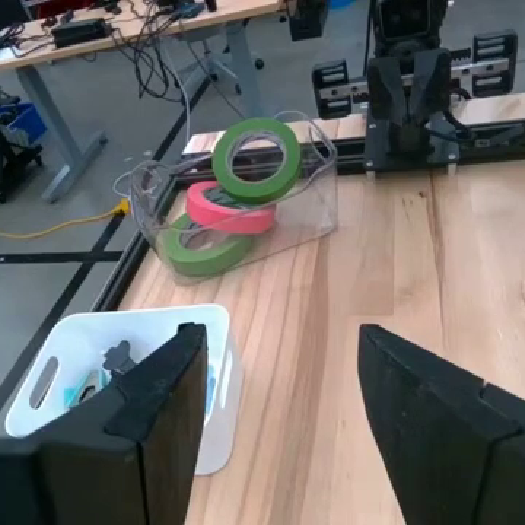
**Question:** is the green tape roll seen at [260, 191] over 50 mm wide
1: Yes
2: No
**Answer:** 1: Yes

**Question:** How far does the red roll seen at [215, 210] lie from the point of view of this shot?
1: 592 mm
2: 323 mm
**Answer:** 1: 592 mm

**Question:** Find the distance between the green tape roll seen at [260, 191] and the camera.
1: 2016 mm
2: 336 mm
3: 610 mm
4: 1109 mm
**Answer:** 3: 610 mm

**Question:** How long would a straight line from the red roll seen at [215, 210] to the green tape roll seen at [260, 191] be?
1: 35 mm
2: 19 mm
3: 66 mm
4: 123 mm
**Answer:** 3: 66 mm

